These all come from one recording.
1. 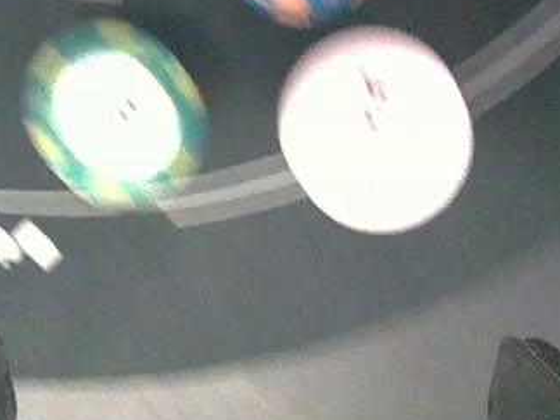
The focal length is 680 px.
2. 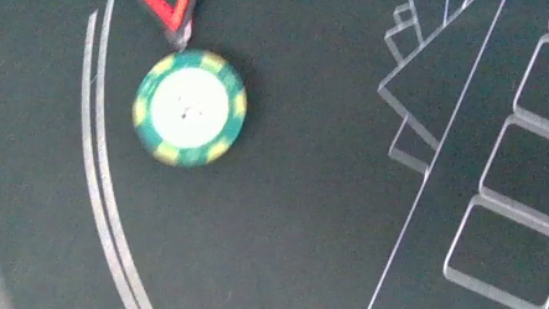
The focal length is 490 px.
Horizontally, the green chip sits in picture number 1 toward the left.
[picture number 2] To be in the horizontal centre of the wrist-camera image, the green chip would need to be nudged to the right.
